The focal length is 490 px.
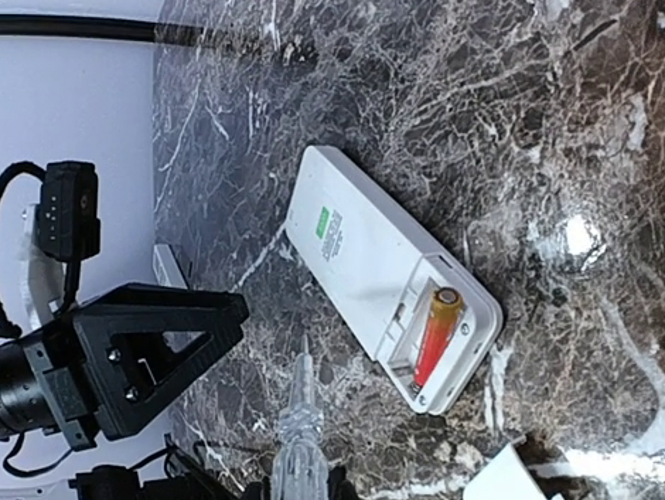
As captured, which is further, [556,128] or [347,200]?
[347,200]

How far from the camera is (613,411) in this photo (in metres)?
0.12

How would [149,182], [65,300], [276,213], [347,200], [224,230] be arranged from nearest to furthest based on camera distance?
[347,200] < [65,300] < [276,213] < [224,230] < [149,182]

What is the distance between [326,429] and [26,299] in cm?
18.0

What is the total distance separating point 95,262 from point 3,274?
0.498 ft

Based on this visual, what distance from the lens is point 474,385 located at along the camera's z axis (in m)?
0.17

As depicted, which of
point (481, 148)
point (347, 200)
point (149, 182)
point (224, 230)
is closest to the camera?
point (481, 148)

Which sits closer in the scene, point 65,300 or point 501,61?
point 501,61

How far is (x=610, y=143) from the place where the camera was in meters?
0.12

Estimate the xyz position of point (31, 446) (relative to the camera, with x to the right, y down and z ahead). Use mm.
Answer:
(-456, 303, 599)

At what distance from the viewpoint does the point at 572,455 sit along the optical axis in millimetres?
131

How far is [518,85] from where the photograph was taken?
0.15 meters

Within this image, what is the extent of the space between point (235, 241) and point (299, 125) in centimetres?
13.5

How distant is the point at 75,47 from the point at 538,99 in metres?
0.87

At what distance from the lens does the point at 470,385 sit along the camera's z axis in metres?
0.17

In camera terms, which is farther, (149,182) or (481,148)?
(149,182)

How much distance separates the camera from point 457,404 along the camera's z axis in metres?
0.18

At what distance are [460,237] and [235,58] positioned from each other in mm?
296

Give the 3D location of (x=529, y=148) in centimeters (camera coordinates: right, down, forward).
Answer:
(6.5, -3.3, 14.7)

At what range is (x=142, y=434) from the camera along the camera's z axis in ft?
2.27

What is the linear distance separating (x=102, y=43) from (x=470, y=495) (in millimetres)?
916

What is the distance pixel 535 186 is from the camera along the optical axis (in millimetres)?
146

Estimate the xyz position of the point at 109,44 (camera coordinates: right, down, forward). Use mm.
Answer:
(-410, -386, 783)
